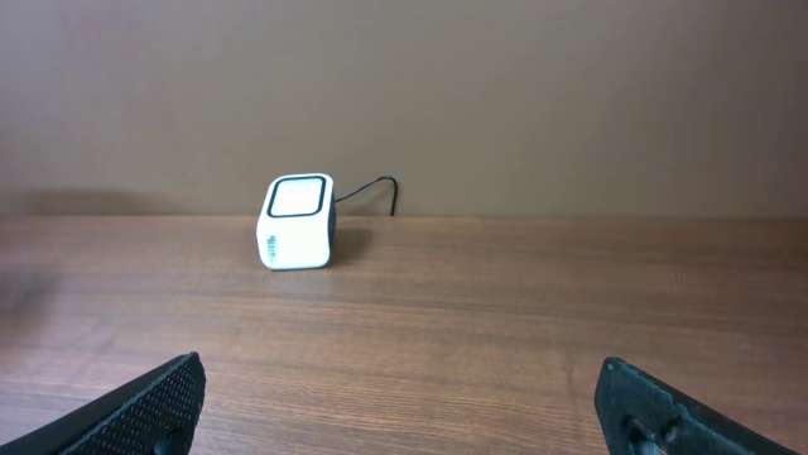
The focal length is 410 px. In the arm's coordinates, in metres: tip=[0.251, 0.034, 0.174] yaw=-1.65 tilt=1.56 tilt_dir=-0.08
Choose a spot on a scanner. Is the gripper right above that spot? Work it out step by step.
Scanner: at (299, 220)
Going straight down, the gripper lands: below the picture
Offset right in the picture ≈ -0.133 m
Offset up in the picture ≈ 0.385 m
Picture right, in the arm's axes = (cos(yaw), sin(yaw)) = (cos(-1.65), sin(-1.65)) = (-0.079, -0.997)
Picture up, in the arm's axes = (-sin(yaw), cos(yaw)) = (0.997, -0.079)
Move = offset right × picture right + offset up × picture up = -0.133 × (-0.079, -0.997) + 0.385 × (0.997, -0.079) = (0.394, 0.102) m
Goal = tip + move = (0.251, 0.034) + (0.394, 0.102) = (0.645, 0.136) m
Length of the move = √(0.394² + 0.102²) = 0.407 m
Lined up (within 0.02 m)? 0.407 ≥ 0.02, so no
